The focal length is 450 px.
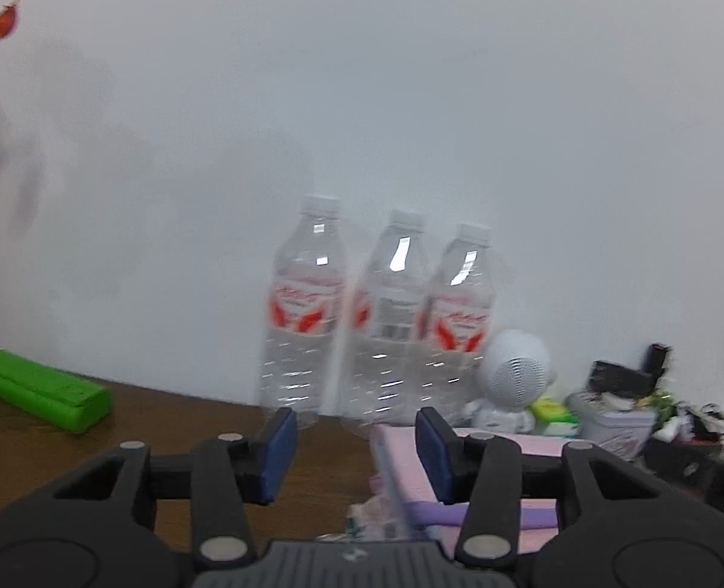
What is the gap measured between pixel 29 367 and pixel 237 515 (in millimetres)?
443

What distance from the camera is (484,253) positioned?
44.2 centimetres

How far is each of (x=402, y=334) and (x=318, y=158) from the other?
0.19m

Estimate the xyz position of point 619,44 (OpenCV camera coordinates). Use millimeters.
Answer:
(309, -302, 417)

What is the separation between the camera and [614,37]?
1.363ft

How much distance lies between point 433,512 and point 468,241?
30.5cm

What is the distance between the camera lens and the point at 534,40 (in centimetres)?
41.4

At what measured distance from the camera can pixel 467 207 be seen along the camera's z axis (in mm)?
454

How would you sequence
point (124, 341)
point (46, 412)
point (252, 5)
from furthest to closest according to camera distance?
point (124, 341) → point (252, 5) → point (46, 412)

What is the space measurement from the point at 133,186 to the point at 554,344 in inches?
19.89

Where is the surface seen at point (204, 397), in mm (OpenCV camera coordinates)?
(-178, 116, 479)

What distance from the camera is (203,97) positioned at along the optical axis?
0.41 metres

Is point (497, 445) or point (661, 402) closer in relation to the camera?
point (497, 445)

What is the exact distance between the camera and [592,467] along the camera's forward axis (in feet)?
0.27

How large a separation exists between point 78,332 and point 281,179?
0.970 feet

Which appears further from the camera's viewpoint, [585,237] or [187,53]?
[585,237]

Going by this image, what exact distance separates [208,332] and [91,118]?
0.894ft

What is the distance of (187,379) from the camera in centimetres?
47.3

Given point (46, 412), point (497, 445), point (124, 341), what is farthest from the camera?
point (124, 341)

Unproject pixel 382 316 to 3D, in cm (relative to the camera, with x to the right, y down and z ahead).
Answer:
(1.9, 2.1, 42.3)

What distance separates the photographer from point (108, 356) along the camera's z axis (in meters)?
0.46

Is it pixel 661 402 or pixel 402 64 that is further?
pixel 661 402

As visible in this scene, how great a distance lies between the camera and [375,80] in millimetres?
417
